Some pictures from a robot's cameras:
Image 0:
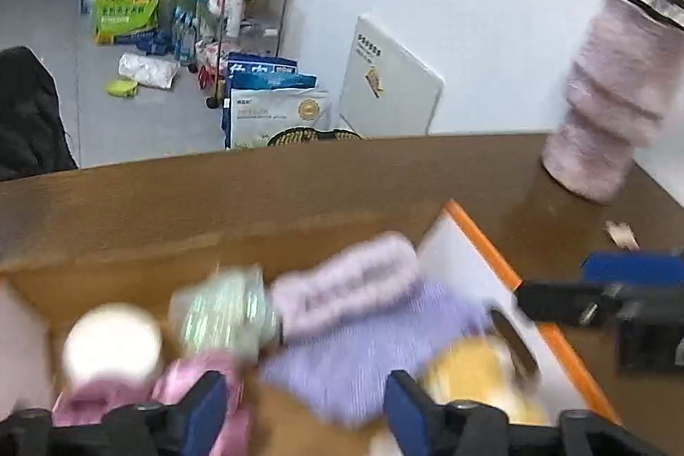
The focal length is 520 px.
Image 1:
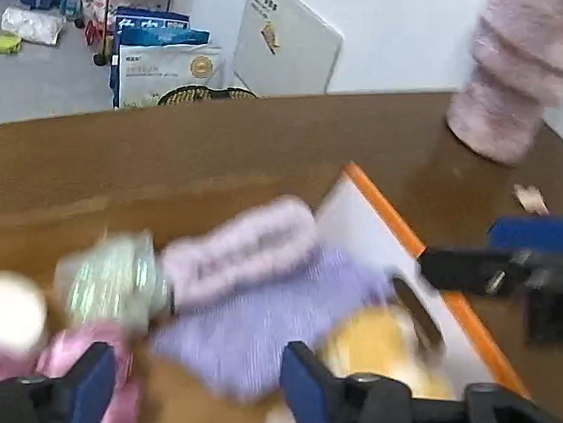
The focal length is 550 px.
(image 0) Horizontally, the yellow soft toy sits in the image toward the right.
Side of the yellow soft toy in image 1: right.
